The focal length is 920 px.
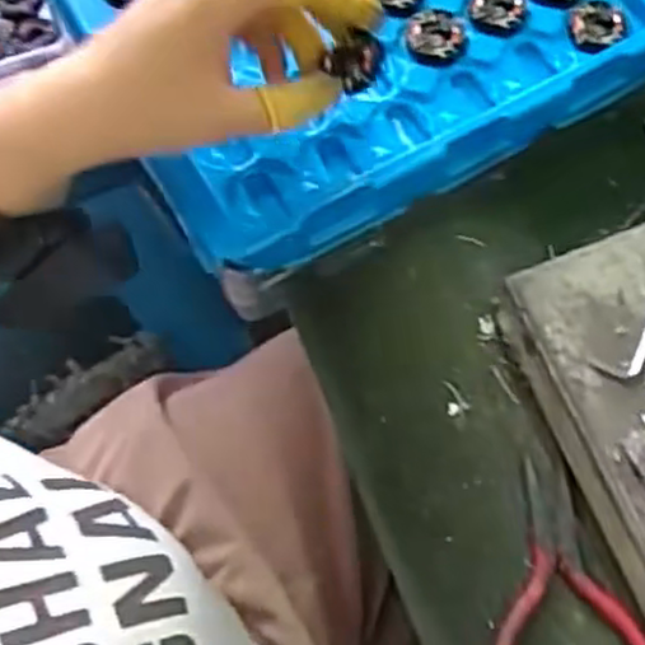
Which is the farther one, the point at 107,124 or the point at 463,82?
the point at 463,82

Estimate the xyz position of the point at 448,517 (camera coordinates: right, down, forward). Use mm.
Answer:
(56, 84, 412)

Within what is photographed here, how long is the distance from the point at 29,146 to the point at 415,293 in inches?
7.44

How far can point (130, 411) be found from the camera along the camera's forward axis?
641 millimetres

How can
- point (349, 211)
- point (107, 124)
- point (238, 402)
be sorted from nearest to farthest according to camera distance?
point (107, 124), point (349, 211), point (238, 402)

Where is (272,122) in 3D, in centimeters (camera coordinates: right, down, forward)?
(-2.1, -8.3, 37.9)

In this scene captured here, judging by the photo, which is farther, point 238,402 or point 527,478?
point 238,402

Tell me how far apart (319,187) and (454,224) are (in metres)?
0.079

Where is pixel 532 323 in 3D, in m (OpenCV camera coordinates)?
(0.092, 0.001, 0.396)

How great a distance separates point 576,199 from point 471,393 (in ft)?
0.390

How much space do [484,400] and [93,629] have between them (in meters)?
0.198

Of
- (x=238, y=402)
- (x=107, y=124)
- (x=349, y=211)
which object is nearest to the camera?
(x=107, y=124)

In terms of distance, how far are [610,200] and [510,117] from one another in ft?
0.246

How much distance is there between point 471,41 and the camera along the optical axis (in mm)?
459

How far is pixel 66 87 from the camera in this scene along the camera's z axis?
14.93 inches

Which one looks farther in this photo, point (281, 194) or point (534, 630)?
point (281, 194)

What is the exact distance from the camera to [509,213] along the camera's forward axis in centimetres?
47.0

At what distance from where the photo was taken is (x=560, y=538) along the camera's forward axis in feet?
1.298

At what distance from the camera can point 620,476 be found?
14.43 inches

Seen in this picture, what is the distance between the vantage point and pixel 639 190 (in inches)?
18.16

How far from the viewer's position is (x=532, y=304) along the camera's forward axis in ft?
1.308

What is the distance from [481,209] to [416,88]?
0.235ft

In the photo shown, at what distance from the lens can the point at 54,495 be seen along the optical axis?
1.102ft
